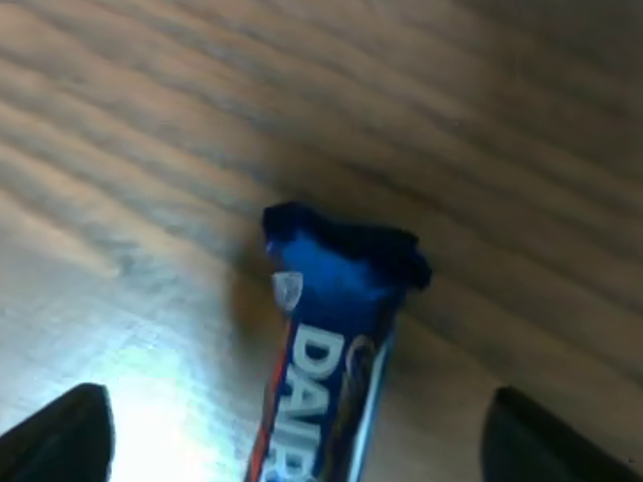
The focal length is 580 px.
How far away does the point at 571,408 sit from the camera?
146 millimetres

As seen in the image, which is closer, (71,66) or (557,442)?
(557,442)

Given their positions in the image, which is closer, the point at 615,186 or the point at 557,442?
the point at 557,442

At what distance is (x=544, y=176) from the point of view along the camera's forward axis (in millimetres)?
144

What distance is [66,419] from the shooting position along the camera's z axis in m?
0.079

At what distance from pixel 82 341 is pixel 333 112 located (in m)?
0.085

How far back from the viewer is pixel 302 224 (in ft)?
0.405

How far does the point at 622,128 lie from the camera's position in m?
0.145

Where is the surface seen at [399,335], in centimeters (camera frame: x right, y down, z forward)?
(1.9, 2.3, 14.5)

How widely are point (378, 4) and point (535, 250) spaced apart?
7.3 centimetres

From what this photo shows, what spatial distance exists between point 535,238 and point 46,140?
0.410 feet

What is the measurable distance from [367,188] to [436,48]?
0.128ft

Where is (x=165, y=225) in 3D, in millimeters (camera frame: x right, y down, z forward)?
(-39, -4, 143)

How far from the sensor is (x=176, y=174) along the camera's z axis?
14.2 cm

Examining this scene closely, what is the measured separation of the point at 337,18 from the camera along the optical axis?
0.467ft

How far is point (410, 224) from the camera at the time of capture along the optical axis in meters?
0.144

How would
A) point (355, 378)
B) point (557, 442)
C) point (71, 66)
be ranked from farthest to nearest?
1. point (71, 66)
2. point (355, 378)
3. point (557, 442)

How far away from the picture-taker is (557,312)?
0.477 feet

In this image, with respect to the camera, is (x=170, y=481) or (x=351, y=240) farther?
(x=170, y=481)

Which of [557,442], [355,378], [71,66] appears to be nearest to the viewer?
[557,442]

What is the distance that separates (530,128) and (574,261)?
3.5cm

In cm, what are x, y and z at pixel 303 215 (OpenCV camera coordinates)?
(-0.4, -0.6, 12.5)

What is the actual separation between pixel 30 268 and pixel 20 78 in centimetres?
4.8
